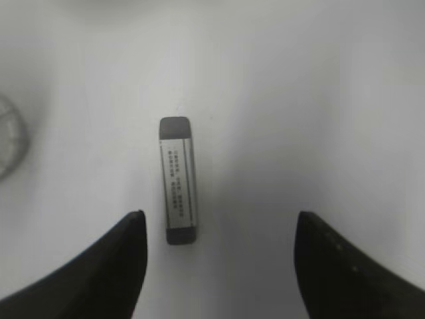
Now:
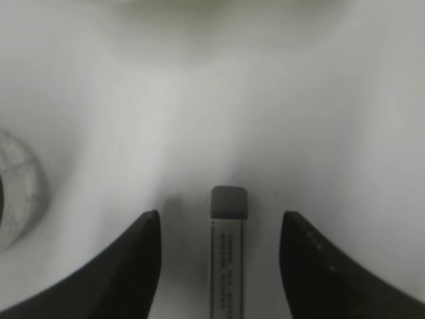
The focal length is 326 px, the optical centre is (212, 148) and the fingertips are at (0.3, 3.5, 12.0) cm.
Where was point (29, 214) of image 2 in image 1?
[12, 155]
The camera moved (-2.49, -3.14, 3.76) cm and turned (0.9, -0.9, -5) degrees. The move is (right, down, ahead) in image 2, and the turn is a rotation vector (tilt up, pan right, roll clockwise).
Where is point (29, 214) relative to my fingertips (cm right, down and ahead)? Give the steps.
Match in image 1: (12, 155)
Lens distortion: small
Without the rotation = (12, 155) rotated by (-0.9, 0.9, 5) degrees = (19, 143)
Shift in y = 143 − 214 = -71 px
Pixels from centre = 143 − 148 = -5 px
Depth = (focal length × move down − pixels from centre × move ahead) / shift = (326 × (-3.14) − (-5) × 3.76) / (-71) = (-1023.64 − (-18.8)) / (-71) = -1004.84 / (-71) = 14.2 cm
Right of the camera = (x − centre x) × depth / focal length = (29 − 212) × 14.2 / 326 = -8.0 cm
Down from the camera = (y − centre y) × depth / focal length = (214 − 148) × 14.2 / 326 = 2.9 cm
Offset = (right, down, depth) − fingertips = (-8.0, 2.9, 14.2) − (0.3, 3.5, 12.0) = (-8.3, -0.6, 2.2) cm
Is that point where the fingertips would close? no
